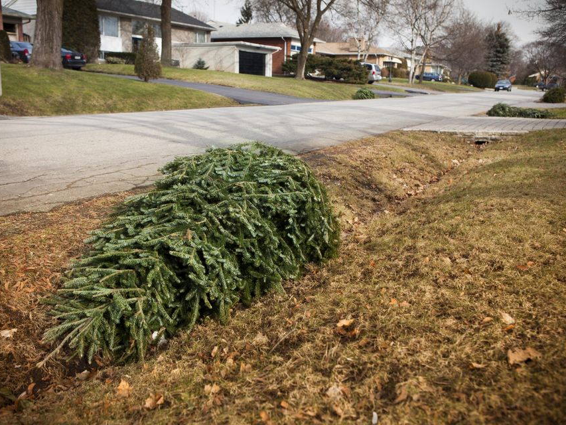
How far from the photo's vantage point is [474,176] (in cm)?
680

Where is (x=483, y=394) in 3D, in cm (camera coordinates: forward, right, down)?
(219, 94, 85)

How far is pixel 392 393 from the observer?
91.2 inches

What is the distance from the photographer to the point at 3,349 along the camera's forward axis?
9.39 feet

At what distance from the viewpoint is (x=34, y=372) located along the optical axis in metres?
2.80

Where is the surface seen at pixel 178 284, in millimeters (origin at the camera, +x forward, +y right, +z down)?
(3172, -725, 497)

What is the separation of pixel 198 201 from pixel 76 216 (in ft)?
5.33

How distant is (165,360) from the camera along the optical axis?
289 cm

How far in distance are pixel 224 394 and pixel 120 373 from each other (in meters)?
0.74

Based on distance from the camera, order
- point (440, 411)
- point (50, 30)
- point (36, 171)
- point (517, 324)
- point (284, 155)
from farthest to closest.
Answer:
1. point (50, 30)
2. point (36, 171)
3. point (284, 155)
4. point (517, 324)
5. point (440, 411)

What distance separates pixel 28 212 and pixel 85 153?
9.69 ft

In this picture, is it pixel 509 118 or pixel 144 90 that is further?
pixel 144 90

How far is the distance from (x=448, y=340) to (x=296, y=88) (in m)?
26.9

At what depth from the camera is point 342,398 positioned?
235cm

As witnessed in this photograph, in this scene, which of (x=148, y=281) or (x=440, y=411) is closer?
(x=440, y=411)

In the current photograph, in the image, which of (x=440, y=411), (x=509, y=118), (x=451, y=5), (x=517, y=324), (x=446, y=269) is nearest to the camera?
(x=440, y=411)

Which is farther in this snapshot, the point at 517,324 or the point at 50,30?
the point at 50,30

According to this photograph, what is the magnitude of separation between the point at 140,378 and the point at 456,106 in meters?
23.8

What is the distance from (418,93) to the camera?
4147cm

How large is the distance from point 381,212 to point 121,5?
43.0 m

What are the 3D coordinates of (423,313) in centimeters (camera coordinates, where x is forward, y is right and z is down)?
(301, 91, 65)

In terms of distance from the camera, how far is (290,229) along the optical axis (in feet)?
12.6

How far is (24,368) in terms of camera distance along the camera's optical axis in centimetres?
281
